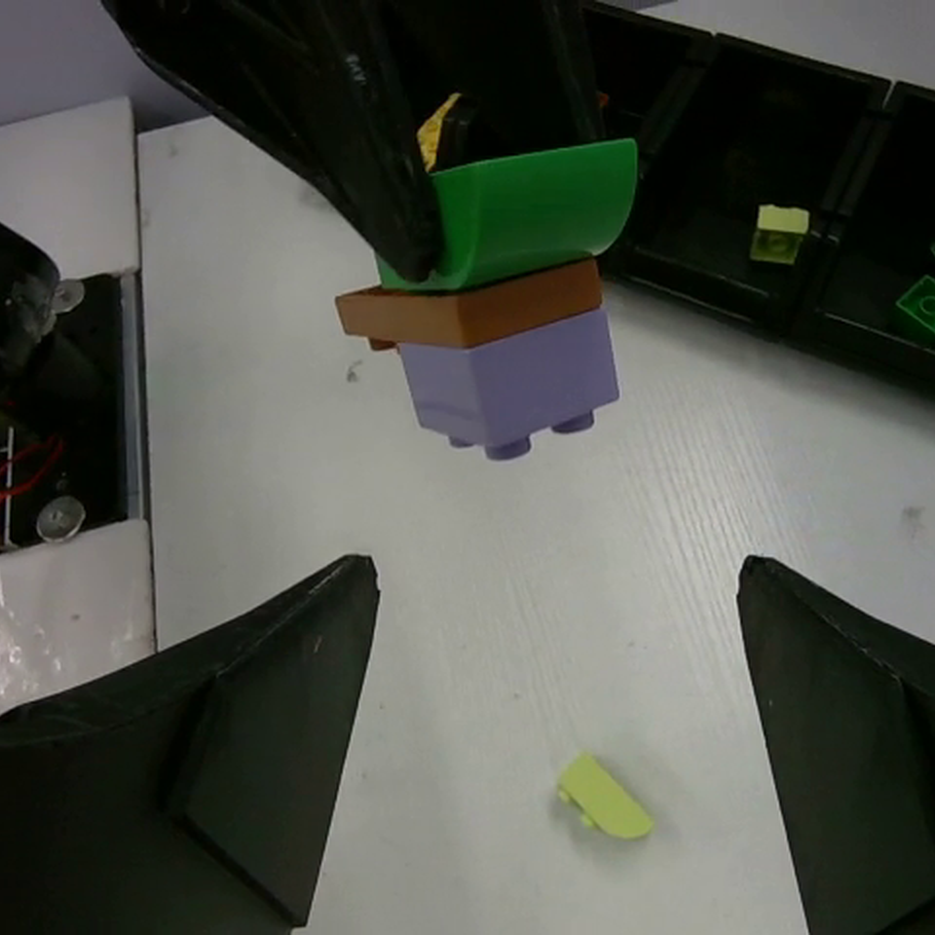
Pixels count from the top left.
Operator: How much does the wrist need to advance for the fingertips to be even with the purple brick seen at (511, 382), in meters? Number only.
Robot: 0.021
